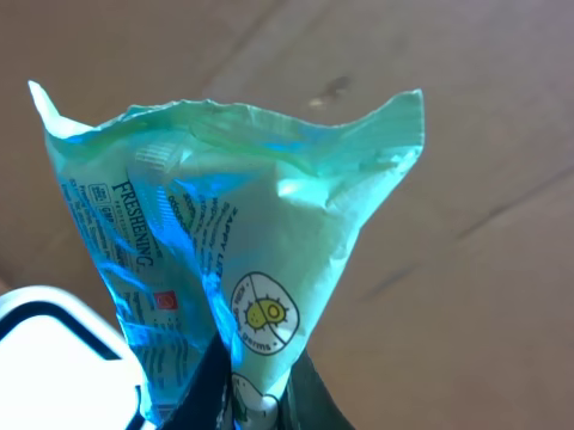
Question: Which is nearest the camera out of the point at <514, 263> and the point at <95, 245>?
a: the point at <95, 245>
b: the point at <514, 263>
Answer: a

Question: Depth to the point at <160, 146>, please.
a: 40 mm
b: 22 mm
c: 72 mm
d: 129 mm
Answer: c

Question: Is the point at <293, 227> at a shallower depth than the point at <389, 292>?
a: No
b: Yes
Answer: b

